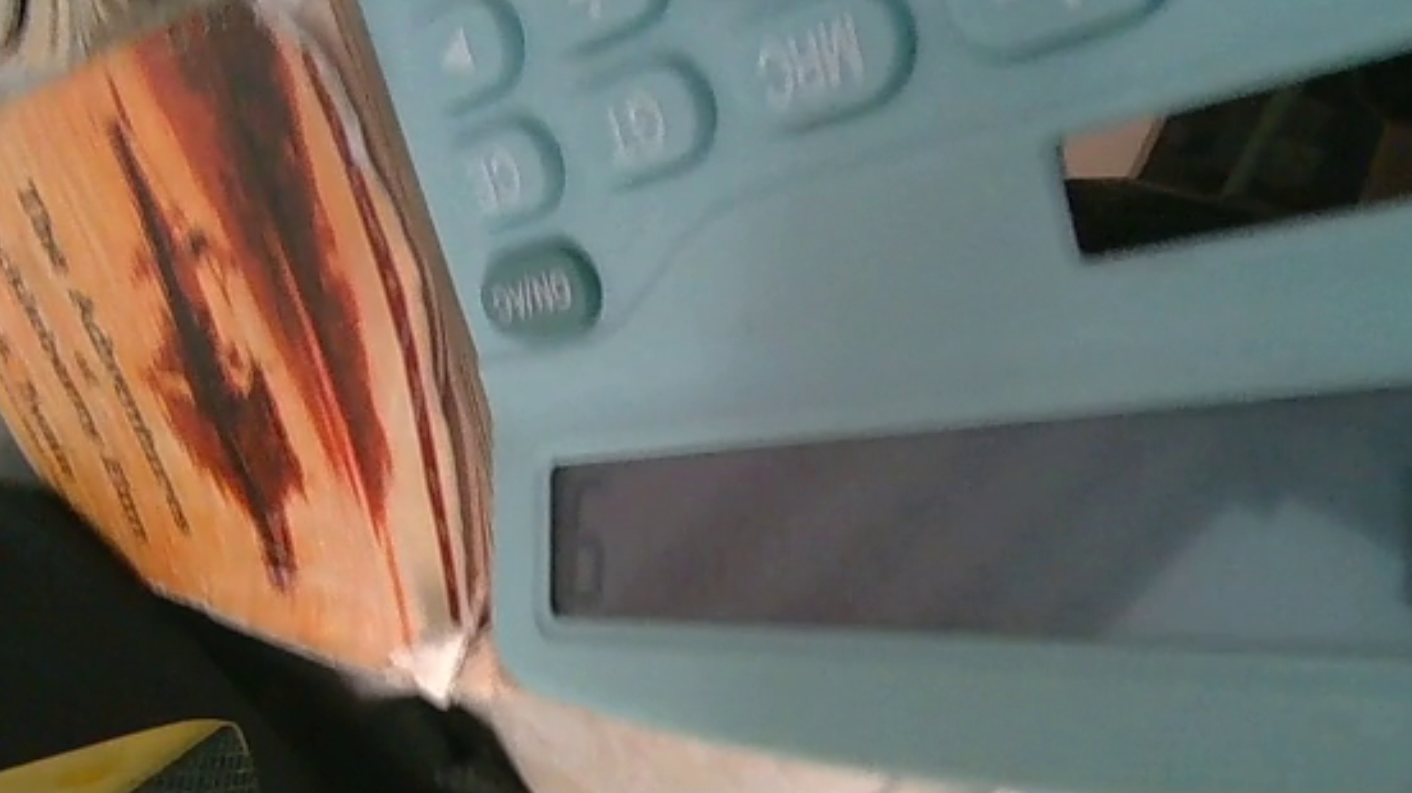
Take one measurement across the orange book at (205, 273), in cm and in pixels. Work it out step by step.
True size ≈ 10.7 cm
Edges: (103, 56), (391, 666)
Size in the image = √((391 − 103)² + (666 − 56)²) = 675 px
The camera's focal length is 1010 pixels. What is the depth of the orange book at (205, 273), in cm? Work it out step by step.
Distance = focal length × true size / size in the image = 1010 × 10.7 / 675 = 16.0 cm
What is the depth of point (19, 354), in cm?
22.3
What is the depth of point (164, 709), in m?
0.24
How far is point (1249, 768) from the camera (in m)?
0.07
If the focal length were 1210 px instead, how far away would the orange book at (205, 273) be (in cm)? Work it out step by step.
Distance = focal length × true size / size in the image = 1210 × 10.7 / 675 = 19.2 cm
